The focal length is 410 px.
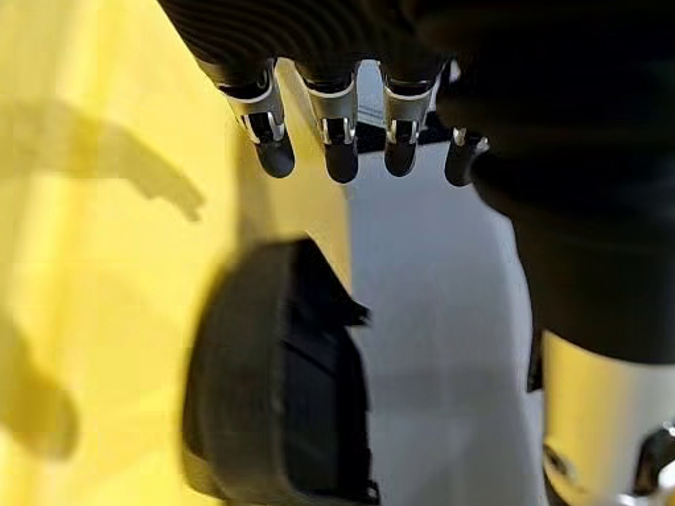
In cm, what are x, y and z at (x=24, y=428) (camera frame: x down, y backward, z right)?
(5.4, -13.0, -9.5)

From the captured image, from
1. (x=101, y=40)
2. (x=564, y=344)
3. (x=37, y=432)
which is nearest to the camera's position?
(x=564, y=344)

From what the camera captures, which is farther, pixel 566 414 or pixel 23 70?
pixel 23 70

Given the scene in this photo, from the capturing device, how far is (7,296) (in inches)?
5.26

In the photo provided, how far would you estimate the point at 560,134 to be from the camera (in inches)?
1.82

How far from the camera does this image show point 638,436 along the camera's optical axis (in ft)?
0.192

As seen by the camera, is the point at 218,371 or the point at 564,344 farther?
the point at 218,371

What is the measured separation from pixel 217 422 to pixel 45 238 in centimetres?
12.3

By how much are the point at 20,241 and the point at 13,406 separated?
0.051 metres

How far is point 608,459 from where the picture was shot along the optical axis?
6.1 cm

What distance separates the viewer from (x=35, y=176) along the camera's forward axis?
149mm

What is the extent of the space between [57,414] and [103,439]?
0.027 meters

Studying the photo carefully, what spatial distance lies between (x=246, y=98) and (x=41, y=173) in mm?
78

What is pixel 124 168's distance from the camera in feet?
0.645

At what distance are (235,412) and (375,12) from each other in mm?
202

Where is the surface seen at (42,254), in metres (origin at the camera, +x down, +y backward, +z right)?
(0.001, -0.146, -0.099)

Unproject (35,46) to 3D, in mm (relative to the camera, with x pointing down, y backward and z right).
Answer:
(-80, -169, -116)

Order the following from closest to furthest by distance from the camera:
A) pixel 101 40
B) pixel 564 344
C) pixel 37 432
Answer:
1. pixel 564 344
2. pixel 37 432
3. pixel 101 40

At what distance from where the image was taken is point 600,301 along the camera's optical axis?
0.052m

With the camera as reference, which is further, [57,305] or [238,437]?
[238,437]

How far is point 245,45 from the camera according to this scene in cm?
9.6

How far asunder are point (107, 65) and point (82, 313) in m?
0.111

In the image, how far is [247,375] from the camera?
219 millimetres
